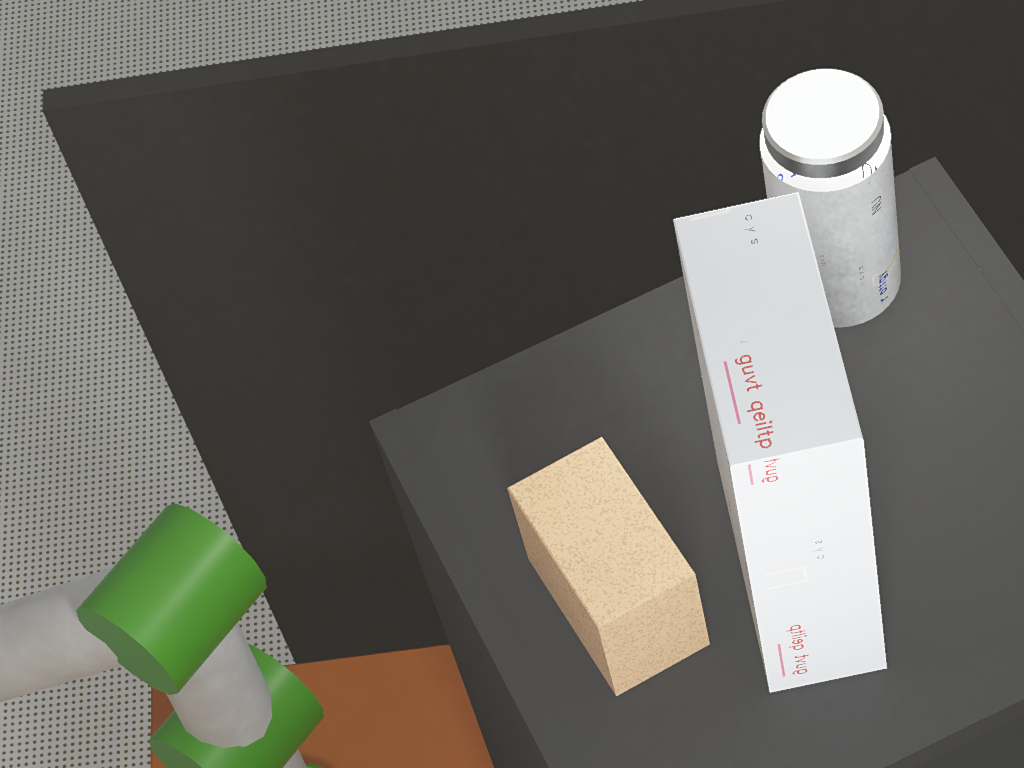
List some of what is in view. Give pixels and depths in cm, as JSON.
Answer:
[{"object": "jar", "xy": [838, 185], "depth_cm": 141.5}]

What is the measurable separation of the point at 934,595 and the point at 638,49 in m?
0.850

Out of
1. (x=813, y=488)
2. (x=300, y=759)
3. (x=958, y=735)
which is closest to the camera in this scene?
(x=813, y=488)

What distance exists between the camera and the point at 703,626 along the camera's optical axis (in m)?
1.413

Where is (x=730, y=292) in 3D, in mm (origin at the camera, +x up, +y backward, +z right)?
(40, -1288, 95)

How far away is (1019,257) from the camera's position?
244.3cm

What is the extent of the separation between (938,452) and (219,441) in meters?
1.223

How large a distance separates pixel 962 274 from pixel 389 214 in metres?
0.883

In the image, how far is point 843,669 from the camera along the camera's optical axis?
4.602 feet

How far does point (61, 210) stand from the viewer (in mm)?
3509

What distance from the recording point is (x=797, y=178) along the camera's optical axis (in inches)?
55.85

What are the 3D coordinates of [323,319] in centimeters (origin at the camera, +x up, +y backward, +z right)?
(5.4, -245.5, -15.7)

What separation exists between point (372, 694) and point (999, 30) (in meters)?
0.683

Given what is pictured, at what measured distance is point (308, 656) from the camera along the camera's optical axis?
9.622 ft

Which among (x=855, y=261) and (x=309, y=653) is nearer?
(x=855, y=261)

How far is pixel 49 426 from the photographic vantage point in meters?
3.339

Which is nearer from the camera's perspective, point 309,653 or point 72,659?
point 72,659

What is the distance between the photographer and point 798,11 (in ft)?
7.114
